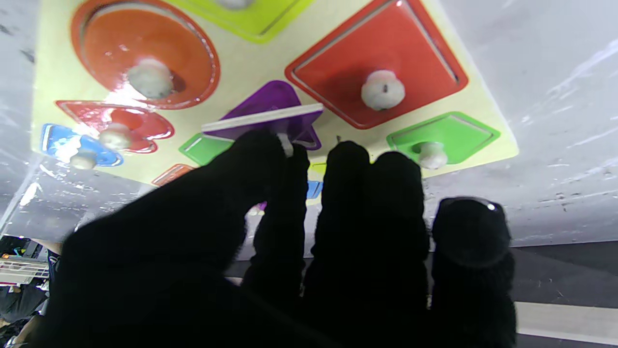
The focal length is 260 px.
distance camera to the board at (251, 63) (centimetres):
9
the orange circle at (145, 53) depth value (centimetres):
9
distance camera to the point at (328, 93) (centimetres):
10
the point at (607, 71) depth estimate (centimetres):
9
